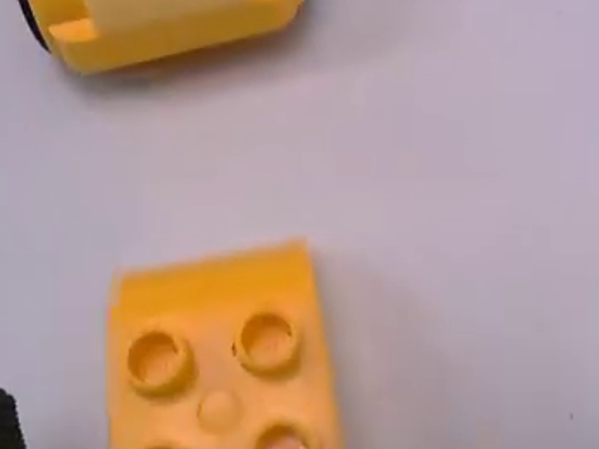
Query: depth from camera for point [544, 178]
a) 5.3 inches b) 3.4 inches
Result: a) 5.3 inches
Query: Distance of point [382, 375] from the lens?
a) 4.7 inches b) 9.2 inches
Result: a) 4.7 inches
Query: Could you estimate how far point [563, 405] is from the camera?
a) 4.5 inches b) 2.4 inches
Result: a) 4.5 inches
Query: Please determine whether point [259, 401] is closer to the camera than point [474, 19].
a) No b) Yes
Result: b) Yes
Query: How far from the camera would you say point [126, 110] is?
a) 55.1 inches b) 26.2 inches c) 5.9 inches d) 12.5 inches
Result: c) 5.9 inches
